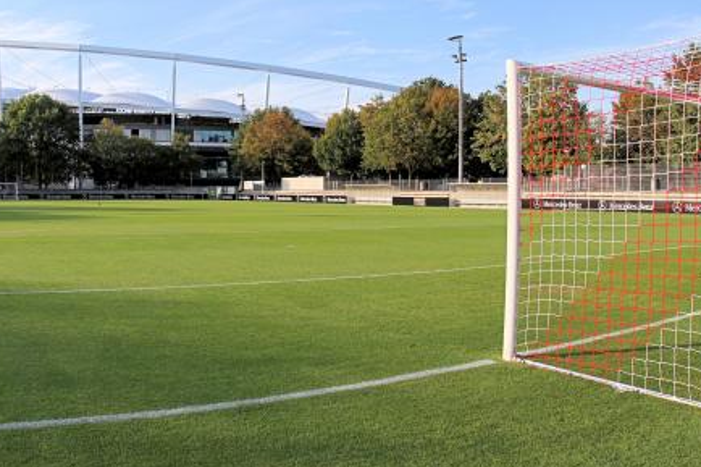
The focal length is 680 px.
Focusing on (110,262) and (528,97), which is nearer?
(528,97)

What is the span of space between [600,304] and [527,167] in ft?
7.32

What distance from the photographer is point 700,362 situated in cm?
651

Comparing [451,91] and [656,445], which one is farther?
[451,91]

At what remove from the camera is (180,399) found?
5.03 metres

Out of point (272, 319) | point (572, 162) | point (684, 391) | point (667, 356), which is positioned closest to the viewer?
point (684, 391)

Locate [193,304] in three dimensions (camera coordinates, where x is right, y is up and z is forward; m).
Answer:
(-2.07, -0.93, 8.87)

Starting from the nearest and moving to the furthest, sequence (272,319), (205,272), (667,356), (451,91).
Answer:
1. (667,356)
2. (272,319)
3. (205,272)
4. (451,91)

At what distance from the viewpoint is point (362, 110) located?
252 ft

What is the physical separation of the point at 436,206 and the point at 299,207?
11301 mm

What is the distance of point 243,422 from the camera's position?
15.1 ft

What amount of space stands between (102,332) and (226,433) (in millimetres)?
3405

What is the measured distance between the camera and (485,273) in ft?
40.3

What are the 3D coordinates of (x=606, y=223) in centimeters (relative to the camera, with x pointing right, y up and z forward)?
(735, 30, 2020)

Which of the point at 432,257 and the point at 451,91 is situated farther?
the point at 451,91

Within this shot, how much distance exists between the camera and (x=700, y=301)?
9822 millimetres

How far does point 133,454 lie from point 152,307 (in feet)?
15.7

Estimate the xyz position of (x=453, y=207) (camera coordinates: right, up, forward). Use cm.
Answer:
(768, 197, 5196)

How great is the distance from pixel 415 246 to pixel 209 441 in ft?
44.9

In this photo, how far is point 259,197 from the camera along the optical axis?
259ft

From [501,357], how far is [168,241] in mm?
13762

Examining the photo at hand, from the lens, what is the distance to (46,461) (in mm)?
3877

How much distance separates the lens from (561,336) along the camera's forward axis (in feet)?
24.3
